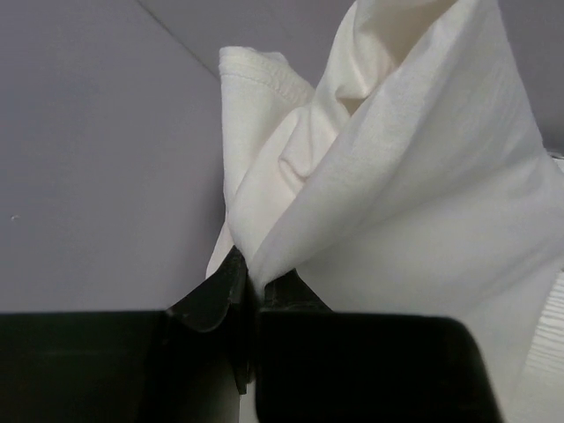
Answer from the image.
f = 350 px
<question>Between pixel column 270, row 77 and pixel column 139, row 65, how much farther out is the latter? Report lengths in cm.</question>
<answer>12.8 centimeters</answer>
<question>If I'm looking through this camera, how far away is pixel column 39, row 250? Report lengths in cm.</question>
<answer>23.1 centimeters</answer>
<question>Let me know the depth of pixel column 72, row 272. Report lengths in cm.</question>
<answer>25.6 centimeters</answer>
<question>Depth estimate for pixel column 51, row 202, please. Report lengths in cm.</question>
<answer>23.3 centimeters</answer>
